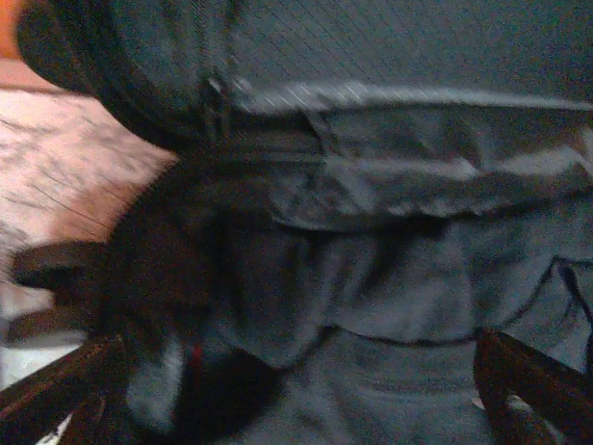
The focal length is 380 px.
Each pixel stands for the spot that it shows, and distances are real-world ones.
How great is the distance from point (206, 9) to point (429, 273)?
0.516 feet

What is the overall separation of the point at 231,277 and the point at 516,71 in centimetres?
16.7

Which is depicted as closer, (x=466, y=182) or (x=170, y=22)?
(x=170, y=22)

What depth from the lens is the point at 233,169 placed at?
5.51 inches

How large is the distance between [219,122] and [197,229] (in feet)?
0.153

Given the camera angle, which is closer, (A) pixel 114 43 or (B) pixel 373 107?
(A) pixel 114 43

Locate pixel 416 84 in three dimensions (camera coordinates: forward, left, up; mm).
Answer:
(174, -56, 64)

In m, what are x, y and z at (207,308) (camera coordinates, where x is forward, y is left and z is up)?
(0.143, 0.034, -0.033)

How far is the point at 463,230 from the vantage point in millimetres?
216

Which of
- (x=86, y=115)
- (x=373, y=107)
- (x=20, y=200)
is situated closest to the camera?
(x=373, y=107)

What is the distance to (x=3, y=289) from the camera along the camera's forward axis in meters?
0.198

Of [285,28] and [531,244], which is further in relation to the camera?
[531,244]

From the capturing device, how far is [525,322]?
0.658 ft

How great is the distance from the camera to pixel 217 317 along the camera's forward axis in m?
0.152

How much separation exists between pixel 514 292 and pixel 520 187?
5.8 cm

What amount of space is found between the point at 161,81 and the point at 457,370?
0.182 meters

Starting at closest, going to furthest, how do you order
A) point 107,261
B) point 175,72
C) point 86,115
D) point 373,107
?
point 107,261
point 175,72
point 373,107
point 86,115

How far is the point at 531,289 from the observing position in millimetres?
208

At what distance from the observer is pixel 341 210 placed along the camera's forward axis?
187mm

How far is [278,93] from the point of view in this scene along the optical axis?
0.160m

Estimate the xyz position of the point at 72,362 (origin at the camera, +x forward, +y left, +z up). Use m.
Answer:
(0.075, 0.045, -0.028)

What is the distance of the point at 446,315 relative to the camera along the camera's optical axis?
0.191m

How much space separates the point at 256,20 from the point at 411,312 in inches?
5.75
